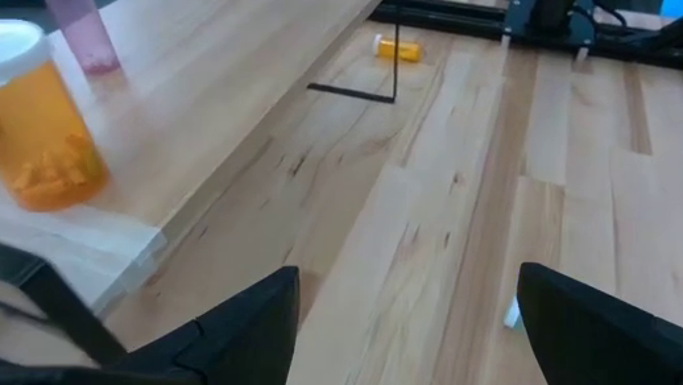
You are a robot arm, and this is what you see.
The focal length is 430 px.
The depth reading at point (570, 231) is 36 cm.
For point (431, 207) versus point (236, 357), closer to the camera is point (236, 357).
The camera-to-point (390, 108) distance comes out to 51 cm.
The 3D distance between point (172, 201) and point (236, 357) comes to 14 cm.
